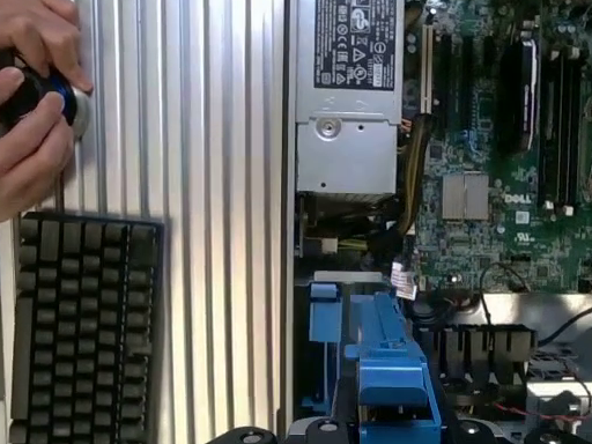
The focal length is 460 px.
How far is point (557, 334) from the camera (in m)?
0.427
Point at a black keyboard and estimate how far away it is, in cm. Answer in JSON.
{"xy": [86, 305], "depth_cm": 41.2}
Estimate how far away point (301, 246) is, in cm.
31.0
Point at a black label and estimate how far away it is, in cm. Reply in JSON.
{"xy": [356, 34], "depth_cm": 28.1}
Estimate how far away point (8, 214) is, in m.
0.417
